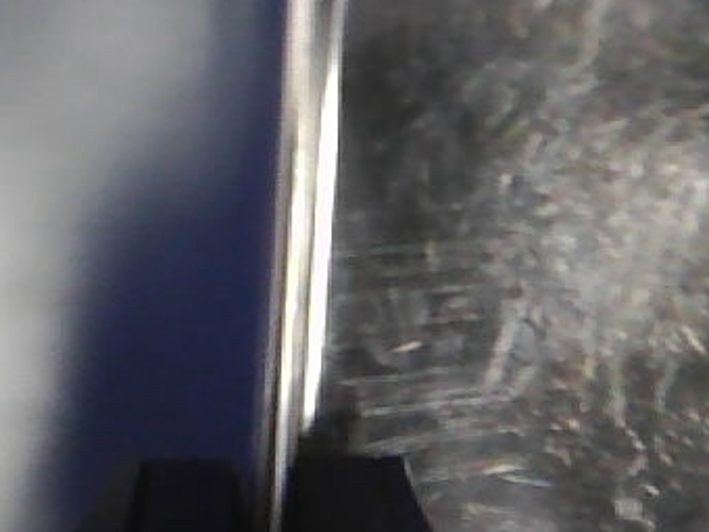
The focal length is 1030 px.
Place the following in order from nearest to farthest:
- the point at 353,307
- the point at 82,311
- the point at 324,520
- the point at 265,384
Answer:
the point at 324,520, the point at 265,384, the point at 353,307, the point at 82,311

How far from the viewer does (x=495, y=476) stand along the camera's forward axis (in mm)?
152

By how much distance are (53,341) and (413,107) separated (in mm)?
102

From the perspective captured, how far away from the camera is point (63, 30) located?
24.9 cm

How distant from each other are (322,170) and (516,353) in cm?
4.0

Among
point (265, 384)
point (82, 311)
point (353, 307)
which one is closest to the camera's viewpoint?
point (265, 384)

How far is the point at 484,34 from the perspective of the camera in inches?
6.76

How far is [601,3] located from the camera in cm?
17.9

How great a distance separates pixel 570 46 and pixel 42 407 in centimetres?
12.7

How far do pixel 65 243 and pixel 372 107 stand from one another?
0.320ft

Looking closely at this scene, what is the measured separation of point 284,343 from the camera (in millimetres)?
129

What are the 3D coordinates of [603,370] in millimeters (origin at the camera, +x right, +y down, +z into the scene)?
(37, 16, 162)

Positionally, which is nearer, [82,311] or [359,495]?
[359,495]

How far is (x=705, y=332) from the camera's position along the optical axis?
169mm

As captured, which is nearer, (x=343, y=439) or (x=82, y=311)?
(x=343, y=439)

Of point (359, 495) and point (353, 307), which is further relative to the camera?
point (353, 307)

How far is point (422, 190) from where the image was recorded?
161mm

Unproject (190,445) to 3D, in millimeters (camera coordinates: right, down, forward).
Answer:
(-35, 39, 221)

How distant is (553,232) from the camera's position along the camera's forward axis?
16.7cm

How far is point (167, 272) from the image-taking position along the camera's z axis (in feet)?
0.77

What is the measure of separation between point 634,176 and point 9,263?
0.13 meters

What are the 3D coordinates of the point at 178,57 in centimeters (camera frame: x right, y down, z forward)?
(-4.4, -5.2, 25.4)
